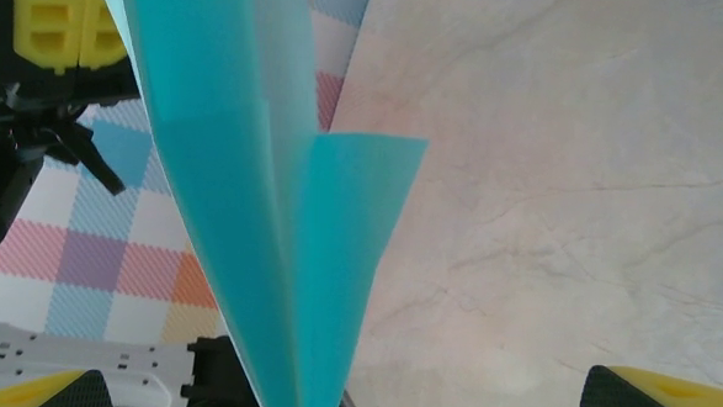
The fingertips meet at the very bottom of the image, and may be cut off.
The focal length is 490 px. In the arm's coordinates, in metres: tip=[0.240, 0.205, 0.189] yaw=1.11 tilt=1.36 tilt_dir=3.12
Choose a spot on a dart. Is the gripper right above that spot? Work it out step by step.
Dart: at (258, 221)
Where the gripper would land: right of the image
Error right in the image ≈ 0.003 m
Error up in the image ≈ 0.032 m
Image right, in the arm's axes = (cos(yaw), sin(yaw)) = (cos(1.11), sin(1.11)) = (0.445, 0.896)
Image up, in the arm's axes = (-sin(yaw), cos(yaw)) = (-0.896, 0.445)
Move = error right × image right + error up × image up = 0.003 × (0.445, 0.896) + 0.032 × (-0.896, 0.445) = (-0.027, 0.017) m
New position = tip + move = (0.240, 0.205) + (-0.027, 0.017) = (0.213, 0.222) m
Length of the move = √((-0.027)² + 0.017²) = 0.032 m
Lined up (within 0.02 m)? 0.032 ≥ 0.02, so no
